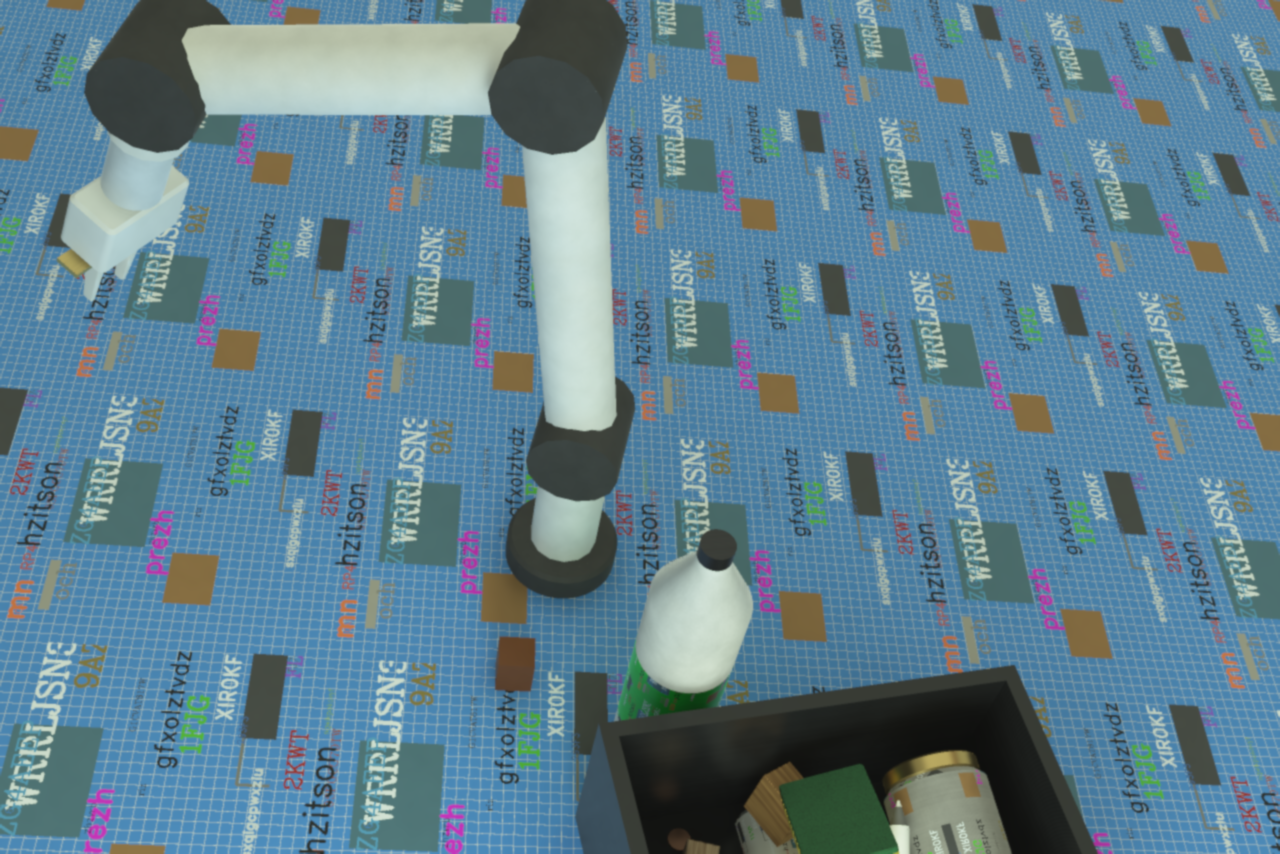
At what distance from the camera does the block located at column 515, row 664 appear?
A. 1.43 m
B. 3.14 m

A

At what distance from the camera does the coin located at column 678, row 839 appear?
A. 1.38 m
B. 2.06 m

A

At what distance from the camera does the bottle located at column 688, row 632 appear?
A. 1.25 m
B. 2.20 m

A

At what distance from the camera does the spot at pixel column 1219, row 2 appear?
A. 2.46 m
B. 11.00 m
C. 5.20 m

A

